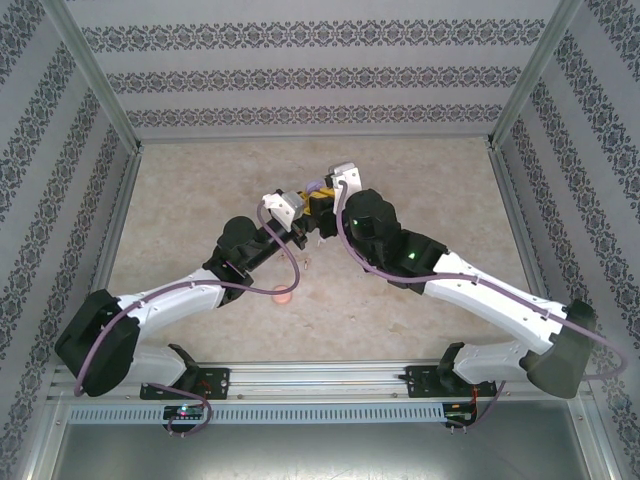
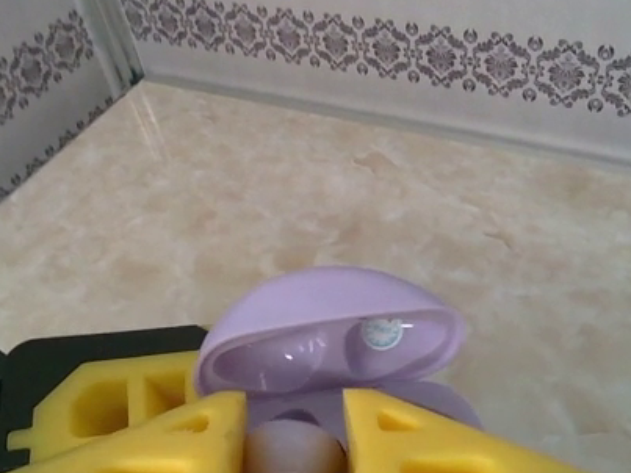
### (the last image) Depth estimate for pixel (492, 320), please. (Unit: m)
0.48 m

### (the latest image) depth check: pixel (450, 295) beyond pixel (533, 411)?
Yes

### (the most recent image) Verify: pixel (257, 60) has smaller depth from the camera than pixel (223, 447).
No

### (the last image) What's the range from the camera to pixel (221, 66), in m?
0.77 m

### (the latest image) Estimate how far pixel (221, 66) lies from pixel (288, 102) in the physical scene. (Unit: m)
0.11 m

